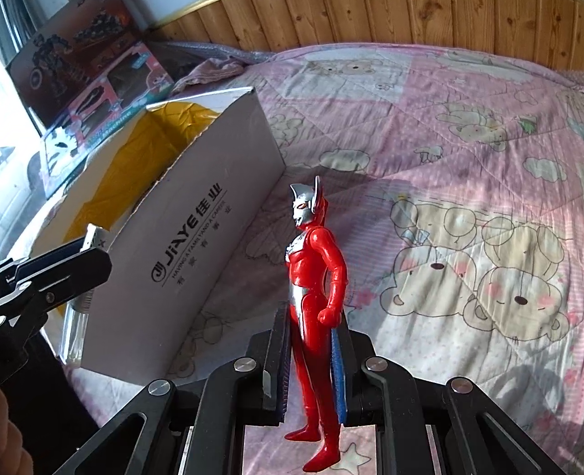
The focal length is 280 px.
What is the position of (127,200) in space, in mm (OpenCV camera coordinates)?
(-258, -57, 383)

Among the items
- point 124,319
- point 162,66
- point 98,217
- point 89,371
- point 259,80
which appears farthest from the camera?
point 162,66

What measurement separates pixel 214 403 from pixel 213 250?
0.217 meters

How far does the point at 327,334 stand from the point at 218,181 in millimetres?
194

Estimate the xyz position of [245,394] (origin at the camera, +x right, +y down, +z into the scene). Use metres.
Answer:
(-0.014, 0.045, 0.071)

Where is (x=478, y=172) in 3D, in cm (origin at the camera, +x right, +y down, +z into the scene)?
(21.2, -7.5, 26.3)

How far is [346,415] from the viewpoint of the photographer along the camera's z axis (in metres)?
0.065

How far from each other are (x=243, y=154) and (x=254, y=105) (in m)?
0.054

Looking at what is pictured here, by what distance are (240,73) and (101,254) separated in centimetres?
66.5

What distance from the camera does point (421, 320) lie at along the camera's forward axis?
0.203 metres

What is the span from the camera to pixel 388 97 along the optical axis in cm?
38.6

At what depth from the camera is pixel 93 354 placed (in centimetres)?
16.3

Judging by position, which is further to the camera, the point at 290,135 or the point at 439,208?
the point at 290,135

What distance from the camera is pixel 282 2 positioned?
0.486 metres

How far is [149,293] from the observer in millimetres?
208

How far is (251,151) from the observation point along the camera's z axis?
0.932 ft

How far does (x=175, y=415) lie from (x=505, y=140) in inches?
16.24

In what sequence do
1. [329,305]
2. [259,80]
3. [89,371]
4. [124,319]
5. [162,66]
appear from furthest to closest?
1. [162,66]
2. [259,80]
3. [89,371]
4. [124,319]
5. [329,305]

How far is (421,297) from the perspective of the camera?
0.697 feet

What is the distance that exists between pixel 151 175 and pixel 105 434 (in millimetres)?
435

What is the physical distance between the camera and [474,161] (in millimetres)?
268

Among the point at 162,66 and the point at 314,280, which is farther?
the point at 162,66

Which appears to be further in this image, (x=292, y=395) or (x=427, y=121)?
(x=427, y=121)
